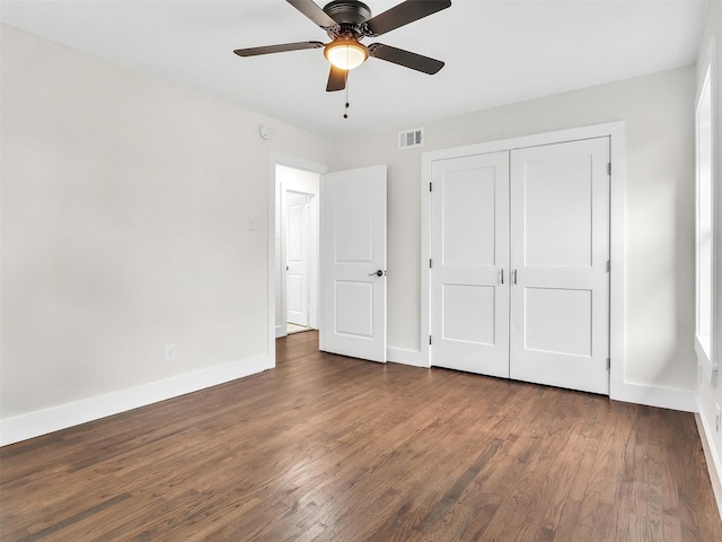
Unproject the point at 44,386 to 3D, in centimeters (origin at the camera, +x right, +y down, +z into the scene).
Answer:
(-201, 73, 263)

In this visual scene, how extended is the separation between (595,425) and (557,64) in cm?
253

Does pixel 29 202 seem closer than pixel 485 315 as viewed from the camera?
Yes

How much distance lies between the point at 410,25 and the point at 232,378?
315 cm

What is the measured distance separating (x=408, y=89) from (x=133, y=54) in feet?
6.71

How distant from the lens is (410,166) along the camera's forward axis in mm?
4328

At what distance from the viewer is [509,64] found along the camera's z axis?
2986 mm

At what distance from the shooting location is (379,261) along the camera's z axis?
4.43 meters

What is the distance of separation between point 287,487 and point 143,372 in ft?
5.79

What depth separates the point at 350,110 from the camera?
3914 mm

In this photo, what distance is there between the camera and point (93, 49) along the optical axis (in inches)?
109

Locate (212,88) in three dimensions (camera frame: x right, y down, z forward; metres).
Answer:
(-1.23, -1.51, 3.44)

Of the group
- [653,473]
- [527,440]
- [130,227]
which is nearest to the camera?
[653,473]

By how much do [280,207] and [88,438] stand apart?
424 cm

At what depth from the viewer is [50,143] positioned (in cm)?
265

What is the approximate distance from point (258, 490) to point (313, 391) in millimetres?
1492

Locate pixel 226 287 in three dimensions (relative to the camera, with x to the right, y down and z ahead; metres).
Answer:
(-1.23, 0.15, 3.76)

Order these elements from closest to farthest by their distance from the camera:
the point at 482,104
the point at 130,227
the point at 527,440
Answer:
the point at 527,440, the point at 130,227, the point at 482,104

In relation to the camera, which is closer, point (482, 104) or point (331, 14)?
point (331, 14)

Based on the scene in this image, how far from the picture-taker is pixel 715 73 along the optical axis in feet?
6.82

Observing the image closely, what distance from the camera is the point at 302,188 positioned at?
6.45 meters

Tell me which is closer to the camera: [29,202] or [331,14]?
[331,14]

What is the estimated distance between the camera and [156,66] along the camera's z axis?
3.02 metres
